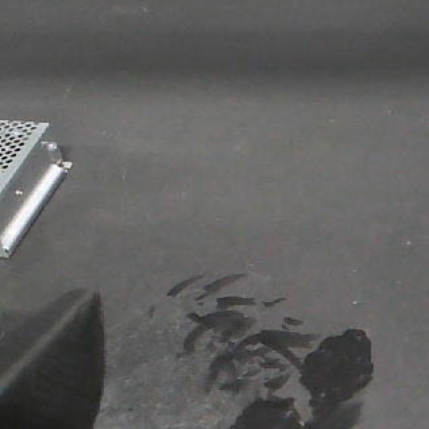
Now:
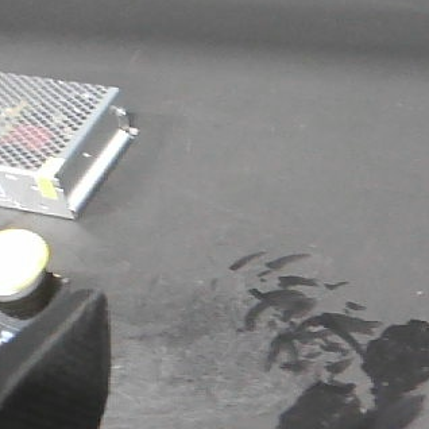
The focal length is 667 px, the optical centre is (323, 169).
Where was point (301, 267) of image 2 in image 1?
[239, 287]
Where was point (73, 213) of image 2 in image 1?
[6, 252]
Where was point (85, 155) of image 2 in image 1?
[17, 193]
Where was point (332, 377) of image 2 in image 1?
[271, 393]
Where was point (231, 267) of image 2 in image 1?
[169, 293]
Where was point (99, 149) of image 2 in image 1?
[31, 185]
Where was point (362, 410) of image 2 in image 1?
[301, 423]
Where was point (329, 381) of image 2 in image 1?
[268, 397]
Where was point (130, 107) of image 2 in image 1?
[63, 141]
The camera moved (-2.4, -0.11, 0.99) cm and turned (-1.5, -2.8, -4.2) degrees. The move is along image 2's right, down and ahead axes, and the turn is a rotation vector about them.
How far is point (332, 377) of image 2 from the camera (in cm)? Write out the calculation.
In image 1: (271, 393)
Lens distortion: small
With the camera's turn undone = (271, 393) rotated by (1.5, 2.8, 4.2) degrees = (289, 370)
Shift in x = 289 - 332 = -43 px
Pixels from centre = 289 - 323 = -34 px
Depth = (focal length * move right - pixels from centre * move ahead) / shift = (667 * (-2.4) - (-34) * 0.99) / (-43) = (-1600.8 - (-33.66)) / (-43) = -1567.14 / (-43) = 36.4 cm
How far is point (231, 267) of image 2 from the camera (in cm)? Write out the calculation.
In image 1: (169, 293)
Lens distortion: small
With the camera's turn undone = (169, 293) rotated by (1.5, 2.8, 4.2) degrees = (196, 264)
Shift in x = 196 - 231 = -35 px
Pixels from centre = 196 - 323 = -127 px
Depth = (focal length * move right - pixels from centre * move ahead) / shift = (667 * (-2.4) - (-127) * 0.99) / (-35) = (-1600.8 - (-125.73)) / (-35) = -1475.07 / (-35) = 42.1 cm
